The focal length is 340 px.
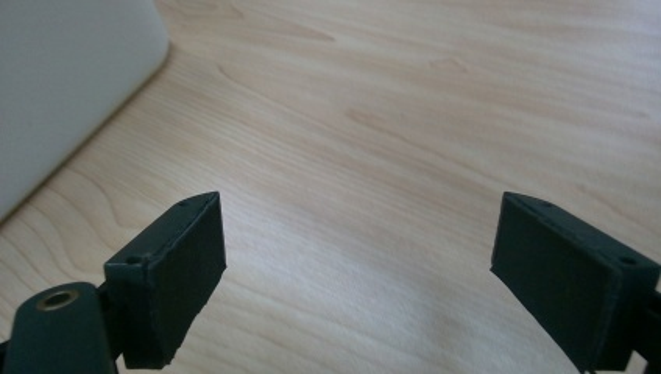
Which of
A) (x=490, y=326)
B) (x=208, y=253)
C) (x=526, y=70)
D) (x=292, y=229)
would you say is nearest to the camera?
(x=208, y=253)

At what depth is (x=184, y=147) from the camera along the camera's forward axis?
0.184 metres

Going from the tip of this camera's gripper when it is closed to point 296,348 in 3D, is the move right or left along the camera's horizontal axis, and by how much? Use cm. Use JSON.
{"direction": "left", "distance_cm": 2.2}

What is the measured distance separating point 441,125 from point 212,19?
0.177m

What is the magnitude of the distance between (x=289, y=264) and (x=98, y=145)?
13.2 centimetres

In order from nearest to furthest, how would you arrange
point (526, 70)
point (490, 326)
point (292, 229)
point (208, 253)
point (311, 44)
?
1. point (208, 253)
2. point (490, 326)
3. point (292, 229)
4. point (526, 70)
5. point (311, 44)

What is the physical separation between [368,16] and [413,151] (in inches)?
4.52

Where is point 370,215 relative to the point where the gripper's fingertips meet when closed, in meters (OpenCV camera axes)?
(0.010, 0.007, 0.044)

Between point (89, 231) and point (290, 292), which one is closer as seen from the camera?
point (290, 292)

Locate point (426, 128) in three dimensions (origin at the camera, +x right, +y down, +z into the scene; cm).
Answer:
(5.1, -3.1, 17.9)

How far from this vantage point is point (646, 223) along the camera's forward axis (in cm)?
14.5

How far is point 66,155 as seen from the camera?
18.3 cm

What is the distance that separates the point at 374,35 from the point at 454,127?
3.41 inches

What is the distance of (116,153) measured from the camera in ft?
0.607

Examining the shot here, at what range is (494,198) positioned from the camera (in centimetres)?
15.6

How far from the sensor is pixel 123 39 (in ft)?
0.608

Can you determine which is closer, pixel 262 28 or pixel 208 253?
pixel 208 253

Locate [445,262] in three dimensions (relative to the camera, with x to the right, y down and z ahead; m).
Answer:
(0.049, 0.032, 0.143)

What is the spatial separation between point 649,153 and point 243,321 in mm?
203

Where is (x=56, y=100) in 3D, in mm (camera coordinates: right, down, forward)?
(-135, -43, 167)

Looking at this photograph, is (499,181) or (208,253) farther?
(499,181)

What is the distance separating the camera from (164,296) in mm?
66

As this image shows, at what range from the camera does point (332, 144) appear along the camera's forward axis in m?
0.178

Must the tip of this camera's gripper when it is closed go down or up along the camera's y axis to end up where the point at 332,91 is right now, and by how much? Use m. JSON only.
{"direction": "up", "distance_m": 0.062}

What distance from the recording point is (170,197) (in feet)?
0.554

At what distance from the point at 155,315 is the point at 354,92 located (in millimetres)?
160

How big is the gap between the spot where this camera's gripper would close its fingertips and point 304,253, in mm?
48
